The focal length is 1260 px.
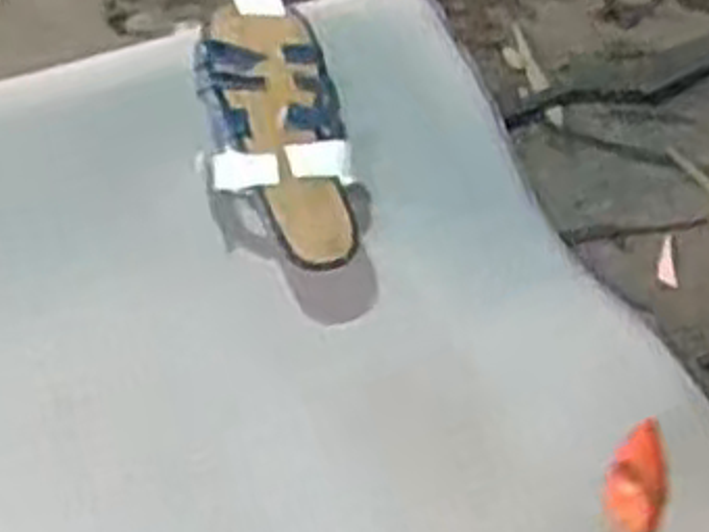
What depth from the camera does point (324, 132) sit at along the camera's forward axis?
2.905 ft

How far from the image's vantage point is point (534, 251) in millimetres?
910

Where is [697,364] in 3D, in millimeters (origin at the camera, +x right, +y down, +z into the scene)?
(235, 67, 883)

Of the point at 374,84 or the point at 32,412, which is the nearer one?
the point at 32,412

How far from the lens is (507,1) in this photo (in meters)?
1.14

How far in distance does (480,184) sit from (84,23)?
365 mm

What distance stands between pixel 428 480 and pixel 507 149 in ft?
0.94

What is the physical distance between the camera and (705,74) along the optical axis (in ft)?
3.62

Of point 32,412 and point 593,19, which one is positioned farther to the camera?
point 593,19

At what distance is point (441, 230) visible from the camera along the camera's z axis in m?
0.91

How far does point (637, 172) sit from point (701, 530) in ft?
1.09

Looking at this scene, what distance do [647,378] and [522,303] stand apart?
0.325ft

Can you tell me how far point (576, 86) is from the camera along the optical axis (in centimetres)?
106.9

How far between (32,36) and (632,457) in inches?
27.62

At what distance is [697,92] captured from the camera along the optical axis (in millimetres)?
1085

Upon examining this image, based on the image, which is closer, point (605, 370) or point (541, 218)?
point (605, 370)

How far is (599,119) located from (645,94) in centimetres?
5.5

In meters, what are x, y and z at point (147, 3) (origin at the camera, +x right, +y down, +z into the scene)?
(-0.180, -0.228, 1.081)

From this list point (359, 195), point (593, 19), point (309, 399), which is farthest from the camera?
point (593, 19)

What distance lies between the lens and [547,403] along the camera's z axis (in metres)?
0.81

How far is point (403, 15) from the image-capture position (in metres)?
0.96

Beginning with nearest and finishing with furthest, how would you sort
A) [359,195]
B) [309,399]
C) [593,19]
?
[309,399] → [359,195] → [593,19]

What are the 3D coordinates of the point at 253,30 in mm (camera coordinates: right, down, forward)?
(-72, -169, 899)
